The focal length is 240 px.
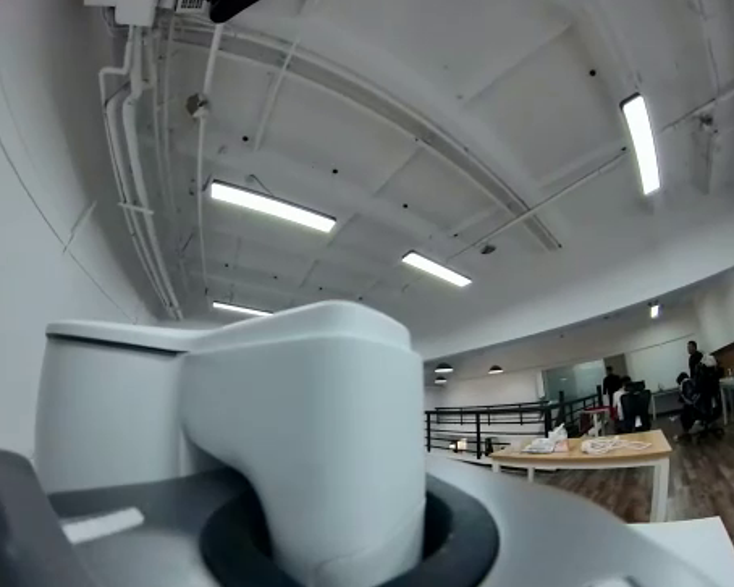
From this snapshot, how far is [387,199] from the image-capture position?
2.999 meters

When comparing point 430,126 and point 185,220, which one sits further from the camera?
point 185,220

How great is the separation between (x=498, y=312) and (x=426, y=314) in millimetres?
1746

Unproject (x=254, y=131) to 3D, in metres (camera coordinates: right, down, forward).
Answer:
(-1.090, -1.630, 2.102)

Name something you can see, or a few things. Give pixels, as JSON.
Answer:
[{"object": "handle", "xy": [307, 435]}]

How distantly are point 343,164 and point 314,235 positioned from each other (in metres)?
1.381

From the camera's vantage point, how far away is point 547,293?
3299 mm

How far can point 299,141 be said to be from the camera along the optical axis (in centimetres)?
224.9

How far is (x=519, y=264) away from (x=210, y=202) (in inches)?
190.00

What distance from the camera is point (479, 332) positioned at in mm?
4182

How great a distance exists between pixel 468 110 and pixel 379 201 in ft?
4.847

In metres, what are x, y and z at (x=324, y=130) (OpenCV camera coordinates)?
(-0.399, -1.581, 2.144)

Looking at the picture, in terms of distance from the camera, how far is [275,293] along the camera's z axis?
5.427 m

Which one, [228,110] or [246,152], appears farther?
[246,152]

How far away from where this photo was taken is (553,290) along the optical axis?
322.3 cm

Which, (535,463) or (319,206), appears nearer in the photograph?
(535,463)

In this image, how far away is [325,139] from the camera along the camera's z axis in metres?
2.244

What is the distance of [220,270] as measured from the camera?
15.063 ft
